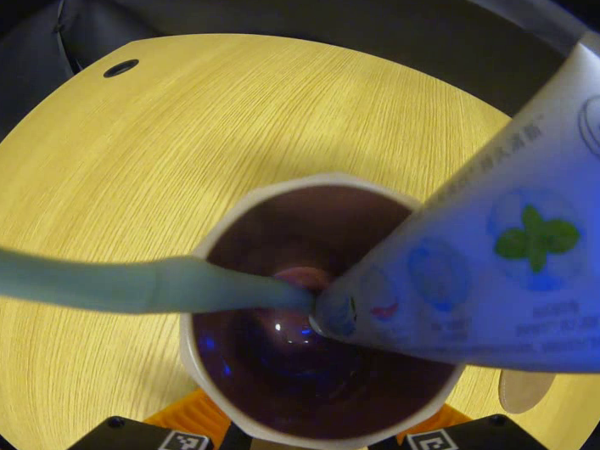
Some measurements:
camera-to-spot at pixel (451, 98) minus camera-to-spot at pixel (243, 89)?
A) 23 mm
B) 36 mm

B) 36 mm

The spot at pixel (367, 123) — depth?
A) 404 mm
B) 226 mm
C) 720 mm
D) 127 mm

B) 226 mm

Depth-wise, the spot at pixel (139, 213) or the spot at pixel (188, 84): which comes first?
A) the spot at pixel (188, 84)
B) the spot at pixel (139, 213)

B) the spot at pixel (139, 213)

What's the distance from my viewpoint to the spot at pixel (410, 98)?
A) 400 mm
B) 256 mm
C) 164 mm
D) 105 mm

B) 256 mm

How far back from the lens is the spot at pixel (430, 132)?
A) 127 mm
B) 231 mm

B) 231 mm

